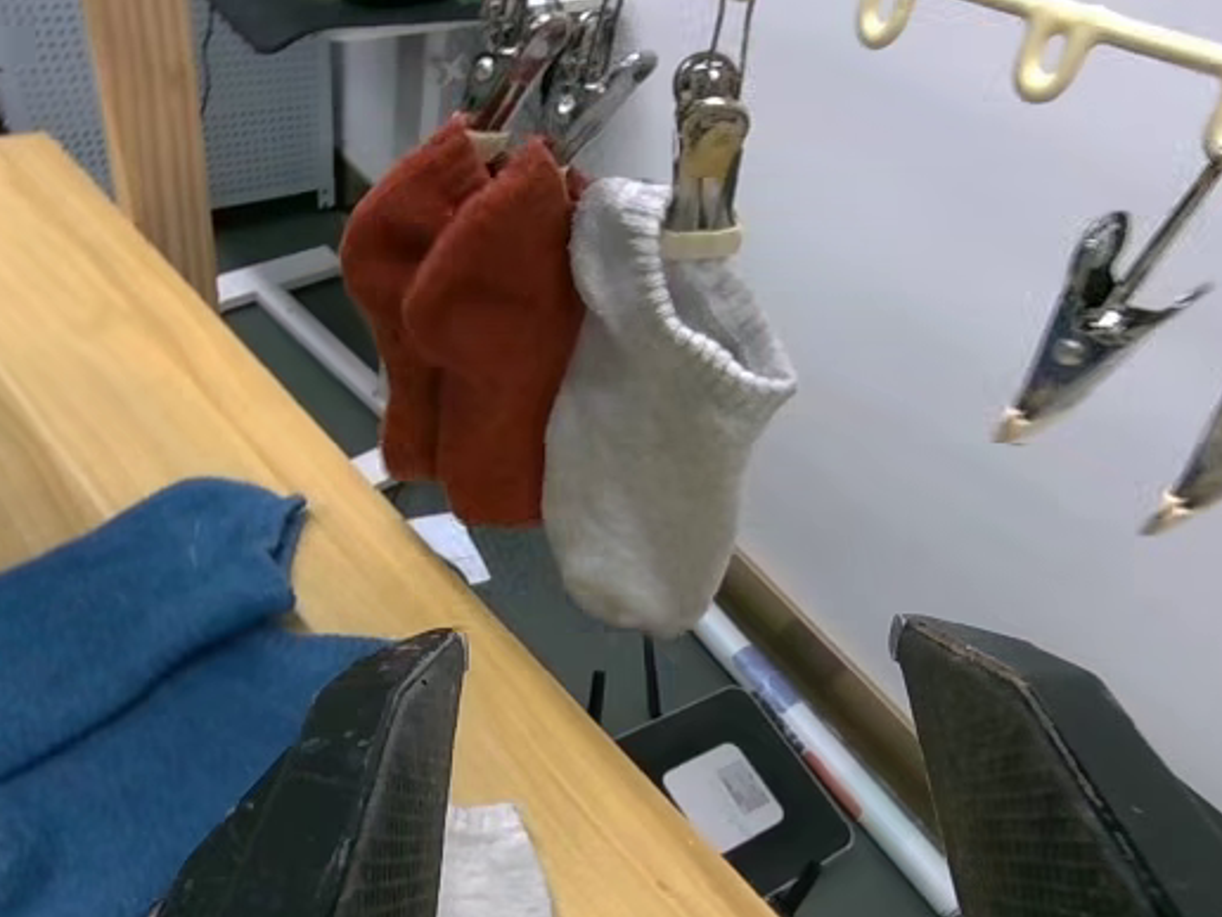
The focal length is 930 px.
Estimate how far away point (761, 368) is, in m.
0.32
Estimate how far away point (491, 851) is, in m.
0.34
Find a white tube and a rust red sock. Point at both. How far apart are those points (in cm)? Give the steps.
White tube: pixel (884, 818), depth ~ 111.5 cm
Rust red sock: pixel (491, 306), depth ~ 31.5 cm
Gap across the image ~ 55.2 cm
Depth gap = 111.5 - 31.5 = 80.0 cm
Straight-line distance = sqrt(gap across the image**2 + depth gap**2) = sqrt(55.2**2 + 80.0**2) = 97.2 cm
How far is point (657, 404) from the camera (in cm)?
32.4
